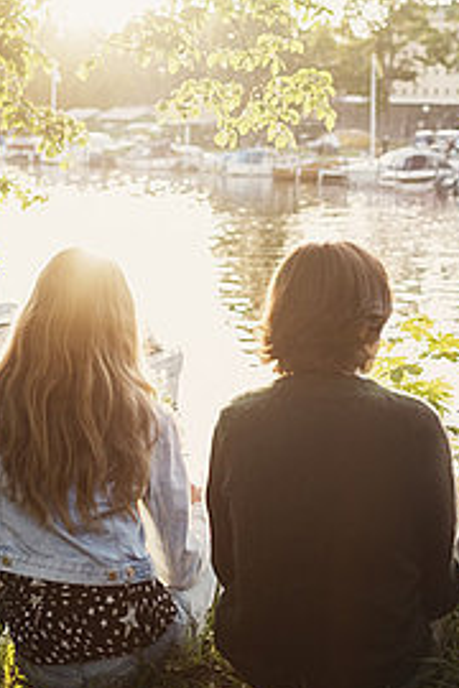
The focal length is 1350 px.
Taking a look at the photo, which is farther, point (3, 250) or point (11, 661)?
point (3, 250)

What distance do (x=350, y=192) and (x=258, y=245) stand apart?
92.2 feet

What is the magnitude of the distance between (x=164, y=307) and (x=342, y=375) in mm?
30783

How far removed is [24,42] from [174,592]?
3.70 m

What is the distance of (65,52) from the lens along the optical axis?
7.90 m

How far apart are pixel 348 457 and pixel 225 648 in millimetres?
702

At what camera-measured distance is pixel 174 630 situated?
402 centimetres

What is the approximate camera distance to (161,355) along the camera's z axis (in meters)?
13.8

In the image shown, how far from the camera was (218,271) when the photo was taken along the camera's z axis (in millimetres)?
41120

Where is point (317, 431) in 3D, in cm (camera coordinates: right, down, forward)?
(24, 23, 365)

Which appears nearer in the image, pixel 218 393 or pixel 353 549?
pixel 353 549

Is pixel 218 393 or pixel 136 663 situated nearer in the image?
pixel 136 663

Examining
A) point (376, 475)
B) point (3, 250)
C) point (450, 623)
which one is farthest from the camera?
point (3, 250)

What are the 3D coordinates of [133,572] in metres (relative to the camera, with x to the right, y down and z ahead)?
(-0.27, 0.64, 3.86)

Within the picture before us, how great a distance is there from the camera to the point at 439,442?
3.69 meters

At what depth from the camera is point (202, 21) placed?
7.14 metres

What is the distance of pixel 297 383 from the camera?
12.2 feet

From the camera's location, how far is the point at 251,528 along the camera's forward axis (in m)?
3.77

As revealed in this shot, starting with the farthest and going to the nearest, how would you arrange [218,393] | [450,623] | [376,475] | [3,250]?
[3,250] > [218,393] > [450,623] > [376,475]

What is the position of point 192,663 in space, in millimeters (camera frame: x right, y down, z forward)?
(-108, 948, 4119)

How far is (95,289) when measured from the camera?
371 cm

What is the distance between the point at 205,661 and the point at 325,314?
122 cm

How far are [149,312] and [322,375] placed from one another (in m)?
30.3
